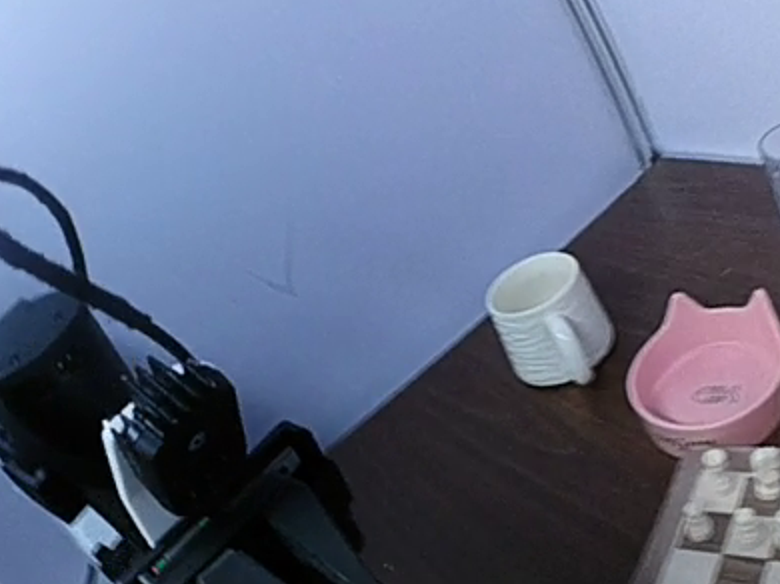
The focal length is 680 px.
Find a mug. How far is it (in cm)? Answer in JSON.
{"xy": [549, 315], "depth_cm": 54.6}
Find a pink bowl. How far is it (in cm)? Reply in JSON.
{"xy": [709, 381], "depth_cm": 46.9}
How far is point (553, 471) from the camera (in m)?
0.511
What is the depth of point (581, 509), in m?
0.464
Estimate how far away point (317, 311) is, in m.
0.751
